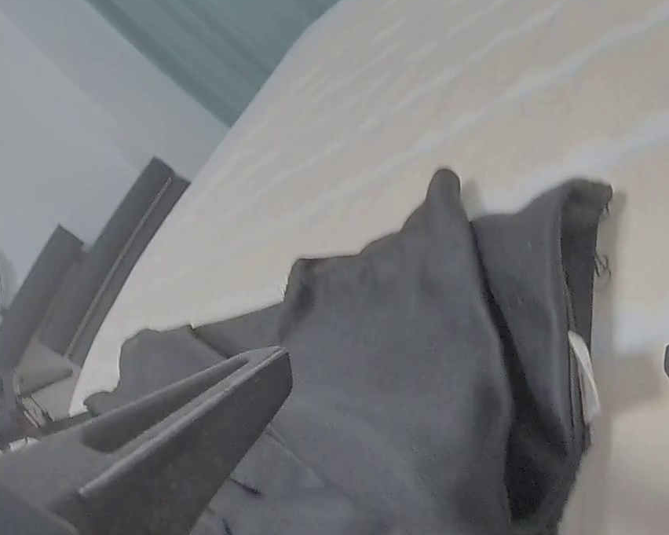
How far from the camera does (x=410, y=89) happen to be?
0.327 meters

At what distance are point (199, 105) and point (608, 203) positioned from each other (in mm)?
2826

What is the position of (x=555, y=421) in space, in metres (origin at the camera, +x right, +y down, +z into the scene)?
(0.060, 0.048, 0.108)

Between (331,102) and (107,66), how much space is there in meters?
2.418

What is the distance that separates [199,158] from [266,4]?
3.643ft

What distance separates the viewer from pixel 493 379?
0.121m

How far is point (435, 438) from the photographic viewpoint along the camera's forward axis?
5.13 inches

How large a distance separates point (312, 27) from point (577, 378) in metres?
1.410

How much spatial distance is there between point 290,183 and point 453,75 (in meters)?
0.217

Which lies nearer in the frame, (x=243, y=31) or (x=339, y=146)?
(x=339, y=146)

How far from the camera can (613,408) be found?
10.4 cm

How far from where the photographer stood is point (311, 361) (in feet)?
0.694

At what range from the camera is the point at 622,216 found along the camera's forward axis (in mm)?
123

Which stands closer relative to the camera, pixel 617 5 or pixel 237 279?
pixel 617 5

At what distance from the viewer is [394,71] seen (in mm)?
381

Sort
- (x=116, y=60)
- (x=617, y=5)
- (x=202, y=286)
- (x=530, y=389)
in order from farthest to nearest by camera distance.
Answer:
(x=116, y=60)
(x=202, y=286)
(x=617, y=5)
(x=530, y=389)

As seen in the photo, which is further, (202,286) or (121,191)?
(121,191)

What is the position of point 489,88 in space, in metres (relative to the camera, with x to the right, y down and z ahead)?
(0.097, -0.113, 0.230)

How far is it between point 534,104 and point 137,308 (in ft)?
2.429

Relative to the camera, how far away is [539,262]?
119 mm

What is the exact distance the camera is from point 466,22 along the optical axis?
0.312 m

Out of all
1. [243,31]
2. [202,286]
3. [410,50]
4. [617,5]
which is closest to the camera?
[617,5]

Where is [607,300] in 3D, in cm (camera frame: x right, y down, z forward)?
(8.9, 1.6, 11.8)
